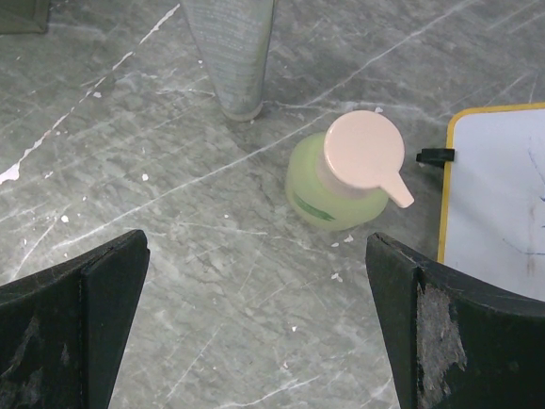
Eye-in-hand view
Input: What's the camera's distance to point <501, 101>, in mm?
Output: About 415 millimetres.
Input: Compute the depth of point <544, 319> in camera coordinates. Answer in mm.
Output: About 57 millimetres.
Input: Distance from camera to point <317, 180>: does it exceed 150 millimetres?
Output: Yes.
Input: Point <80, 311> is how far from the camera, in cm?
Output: About 9.4 centimetres.
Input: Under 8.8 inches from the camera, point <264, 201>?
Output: No.
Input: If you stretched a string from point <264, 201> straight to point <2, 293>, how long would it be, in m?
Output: About 0.319 metres.
